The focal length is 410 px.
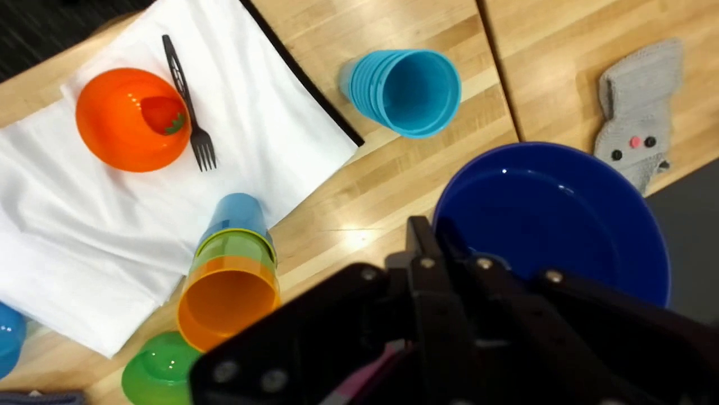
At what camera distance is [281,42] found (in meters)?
0.516

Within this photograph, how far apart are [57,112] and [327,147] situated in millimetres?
322

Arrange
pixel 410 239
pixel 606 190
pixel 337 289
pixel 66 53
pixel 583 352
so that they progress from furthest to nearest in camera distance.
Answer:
pixel 66 53 > pixel 606 190 > pixel 410 239 > pixel 337 289 > pixel 583 352

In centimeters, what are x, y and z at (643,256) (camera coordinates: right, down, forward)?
(13.0, 2.5, 18.8)

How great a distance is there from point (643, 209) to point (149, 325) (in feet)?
2.020

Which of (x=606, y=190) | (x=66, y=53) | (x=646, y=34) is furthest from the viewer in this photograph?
(x=646, y=34)

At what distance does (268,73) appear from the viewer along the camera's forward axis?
0.526 meters

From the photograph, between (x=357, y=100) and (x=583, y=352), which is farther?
(x=357, y=100)

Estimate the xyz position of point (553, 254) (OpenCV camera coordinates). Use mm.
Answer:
(96, 26, 205)

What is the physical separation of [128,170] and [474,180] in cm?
43.4

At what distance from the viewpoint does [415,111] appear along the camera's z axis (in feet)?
1.343

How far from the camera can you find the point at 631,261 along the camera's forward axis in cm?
19.2

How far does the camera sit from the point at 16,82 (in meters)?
0.459

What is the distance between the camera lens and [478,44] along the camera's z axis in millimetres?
588

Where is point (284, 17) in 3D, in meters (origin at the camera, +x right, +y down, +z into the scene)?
(-0.094, -0.230, 0.512)

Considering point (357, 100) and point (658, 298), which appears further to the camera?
point (357, 100)

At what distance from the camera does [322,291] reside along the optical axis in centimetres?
10.9

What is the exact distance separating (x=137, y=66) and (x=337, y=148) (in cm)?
26.2

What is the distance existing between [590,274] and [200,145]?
18.42 inches

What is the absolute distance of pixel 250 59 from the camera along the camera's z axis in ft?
1.688

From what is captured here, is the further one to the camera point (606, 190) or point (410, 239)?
point (606, 190)

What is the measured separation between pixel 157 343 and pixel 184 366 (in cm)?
5.7

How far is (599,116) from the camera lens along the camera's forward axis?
0.678 meters
